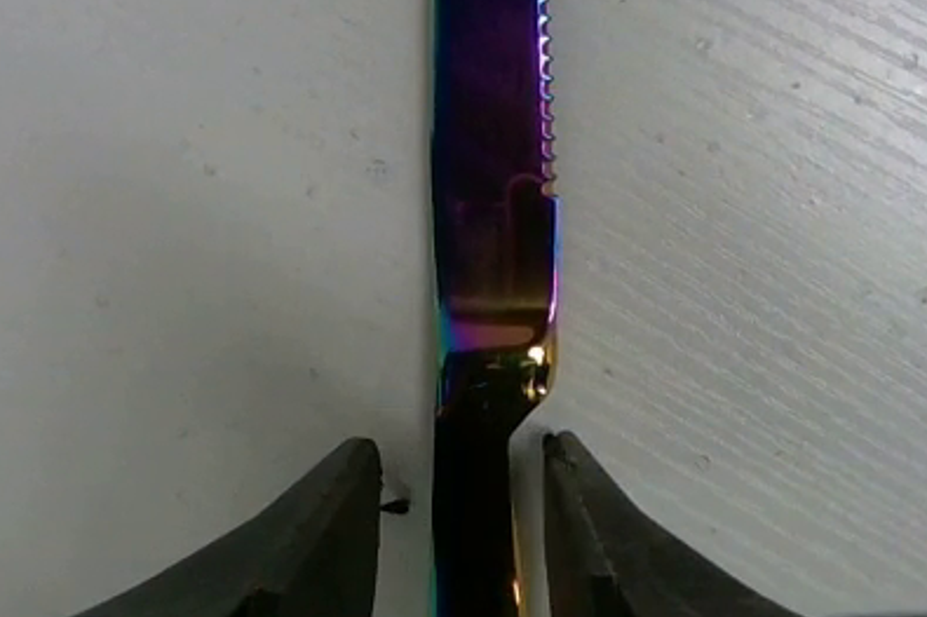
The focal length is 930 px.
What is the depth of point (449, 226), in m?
0.14
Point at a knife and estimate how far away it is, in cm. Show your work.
Position in the image: (491, 57)
Edges: (439, 332), (552, 334)
Span in pixels = sqrt((552 - 439)**2 + (334 - 332)**2) = 113 px
Actual span ~ 1.8 cm
Distance = focal length * actual span / span in pixels = 930 * 1.8 / 113 = 14.8 cm
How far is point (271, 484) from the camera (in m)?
0.15
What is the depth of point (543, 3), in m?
0.14
